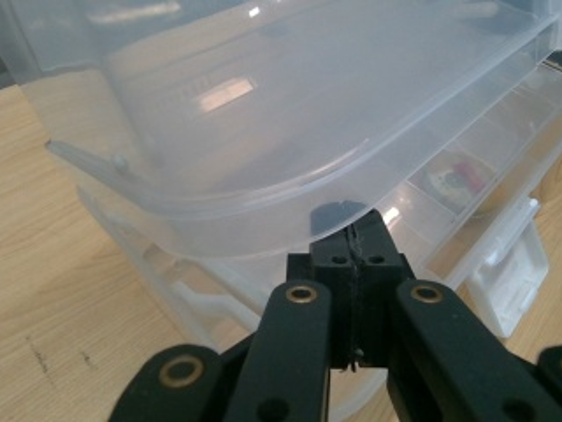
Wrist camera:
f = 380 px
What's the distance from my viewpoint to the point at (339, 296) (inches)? Approx. 3.2 inches.
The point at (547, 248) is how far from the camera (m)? Approx. 0.318 meters.
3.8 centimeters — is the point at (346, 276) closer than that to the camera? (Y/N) N.
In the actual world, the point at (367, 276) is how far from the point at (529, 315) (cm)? Approx. 27.2 centimeters.
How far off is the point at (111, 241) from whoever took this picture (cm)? Approx. 29.9 centimeters.
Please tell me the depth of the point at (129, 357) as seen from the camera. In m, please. Approx. 0.248 meters.
